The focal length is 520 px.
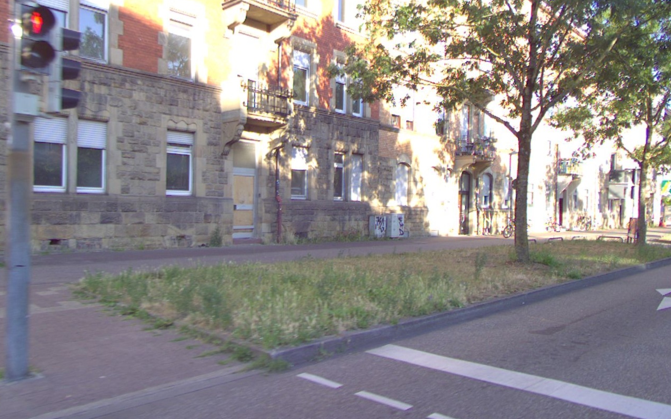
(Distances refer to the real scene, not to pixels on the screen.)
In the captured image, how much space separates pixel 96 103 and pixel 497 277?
10.9m

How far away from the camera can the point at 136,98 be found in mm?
14595

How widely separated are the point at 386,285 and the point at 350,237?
41.1ft

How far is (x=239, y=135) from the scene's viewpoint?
54.5 feet

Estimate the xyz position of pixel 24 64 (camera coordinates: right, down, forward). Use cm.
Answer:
(-257, -116, 409)

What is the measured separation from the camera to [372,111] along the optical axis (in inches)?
905

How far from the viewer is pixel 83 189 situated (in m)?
13.7

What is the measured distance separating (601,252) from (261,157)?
462 inches

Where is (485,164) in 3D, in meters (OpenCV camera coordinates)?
(8.17, -2.41, 29.83)

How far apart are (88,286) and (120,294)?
963 mm

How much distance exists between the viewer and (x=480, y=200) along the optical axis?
3054 cm

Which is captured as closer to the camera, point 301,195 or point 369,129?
point 301,195

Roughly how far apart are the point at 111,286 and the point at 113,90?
779 cm

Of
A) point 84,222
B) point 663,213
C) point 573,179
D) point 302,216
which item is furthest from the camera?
point 663,213

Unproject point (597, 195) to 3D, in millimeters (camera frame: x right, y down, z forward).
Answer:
(21786, -1124, 46384)

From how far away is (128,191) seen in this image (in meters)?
14.4

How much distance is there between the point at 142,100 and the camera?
14.7m

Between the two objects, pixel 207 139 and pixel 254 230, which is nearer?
pixel 207 139

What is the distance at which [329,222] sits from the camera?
2080cm

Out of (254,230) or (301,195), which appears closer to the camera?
(254,230)

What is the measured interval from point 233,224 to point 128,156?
4303 mm

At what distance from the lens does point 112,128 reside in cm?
1404

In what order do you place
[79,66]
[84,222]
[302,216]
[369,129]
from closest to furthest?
[79,66]
[84,222]
[302,216]
[369,129]
